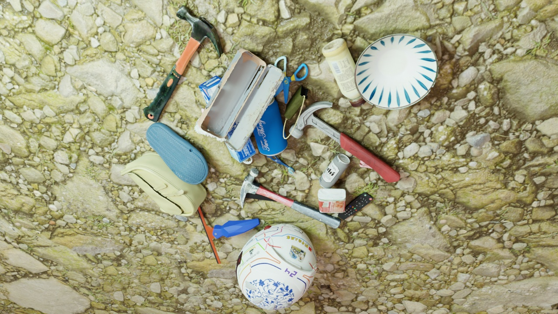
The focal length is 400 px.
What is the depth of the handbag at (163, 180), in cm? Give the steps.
Edge pixels: (129, 162), (196, 210)
Actual span: about 25.0 cm
Span in pixels = sqrt((196 - 129)^2 + (210 - 162)^2) = 82 px
Depth = focal length * actual span / span in pixels = 400 * 25.0 / 82 = 122.0 cm
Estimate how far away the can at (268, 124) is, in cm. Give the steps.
Edge pixels: (267, 107), (279, 153)
Actual span: about 12.3 cm
Span in pixels = sqrt((279 - 267)^2 + (153 - 107)^2) = 48 px
Depth = focal length * actual span / span in pixels = 400 * 12.3 / 48 = 102.5 cm
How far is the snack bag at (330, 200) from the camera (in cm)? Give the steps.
Edge pixels: (318, 200), (345, 200)
Actual span: about 7.8 cm
Span in pixels = 345 - 318 = 27 px
Depth = focal length * actual span / span in pixels = 400 * 7.8 / 27 = 115.6 cm
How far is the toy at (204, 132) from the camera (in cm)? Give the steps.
Edge pixels: (201, 108), (224, 141)
Actual span: about 10.7 cm
Span in pixels = sqrt((224 - 201)^2 + (141 - 108)^2) = 40 px
Depth = focal length * actual span / span in pixels = 400 * 10.7 / 40 = 107.0 cm
